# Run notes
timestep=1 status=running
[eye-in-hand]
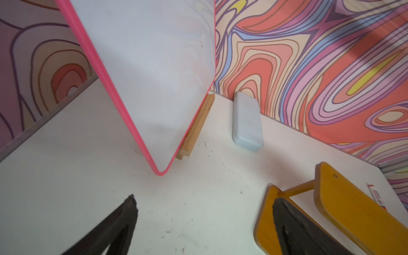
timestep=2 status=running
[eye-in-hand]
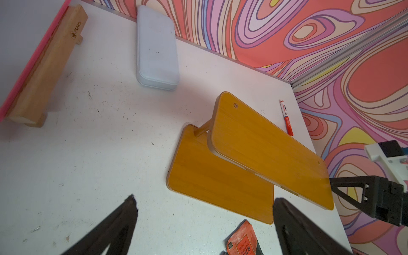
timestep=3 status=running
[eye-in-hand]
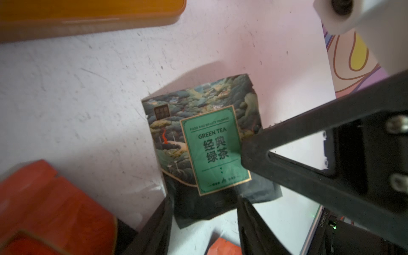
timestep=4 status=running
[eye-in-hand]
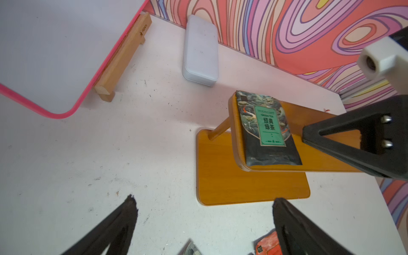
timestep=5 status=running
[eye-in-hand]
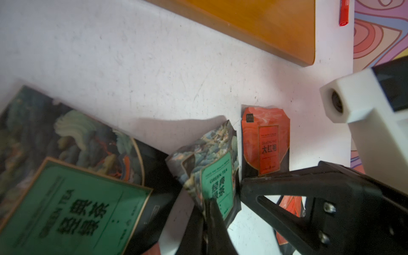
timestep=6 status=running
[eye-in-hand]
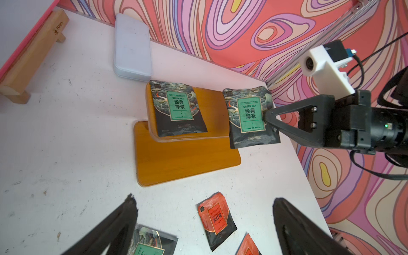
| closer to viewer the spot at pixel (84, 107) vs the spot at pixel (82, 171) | The spot at pixel (82, 171) |
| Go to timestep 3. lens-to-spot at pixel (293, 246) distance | 19 cm |
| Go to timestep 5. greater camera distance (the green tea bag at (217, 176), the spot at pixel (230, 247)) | The green tea bag at (217, 176) |
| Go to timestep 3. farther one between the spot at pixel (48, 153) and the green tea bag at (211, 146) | The green tea bag at (211, 146) |
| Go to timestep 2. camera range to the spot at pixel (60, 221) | 18 cm |
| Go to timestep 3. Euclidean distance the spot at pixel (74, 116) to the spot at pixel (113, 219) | 5 cm |
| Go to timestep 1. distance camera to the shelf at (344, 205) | 21 cm |
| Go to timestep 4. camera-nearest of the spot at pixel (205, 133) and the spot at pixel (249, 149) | The spot at pixel (249, 149) |
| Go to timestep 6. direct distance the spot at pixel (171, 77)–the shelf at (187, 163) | 25 cm |
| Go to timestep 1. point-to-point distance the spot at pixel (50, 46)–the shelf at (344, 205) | 57 cm |
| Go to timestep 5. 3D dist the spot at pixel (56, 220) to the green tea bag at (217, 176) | 8 cm |
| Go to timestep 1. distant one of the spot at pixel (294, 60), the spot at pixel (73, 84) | The spot at pixel (294, 60) |
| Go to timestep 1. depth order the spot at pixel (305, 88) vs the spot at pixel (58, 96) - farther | The spot at pixel (305, 88) |
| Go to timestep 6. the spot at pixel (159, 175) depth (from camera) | 30 cm |
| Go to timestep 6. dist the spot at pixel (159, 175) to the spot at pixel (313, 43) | 84 cm |
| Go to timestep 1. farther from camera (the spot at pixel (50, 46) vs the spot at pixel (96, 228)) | The spot at pixel (50, 46) |
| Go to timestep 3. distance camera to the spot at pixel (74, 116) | 7 cm |
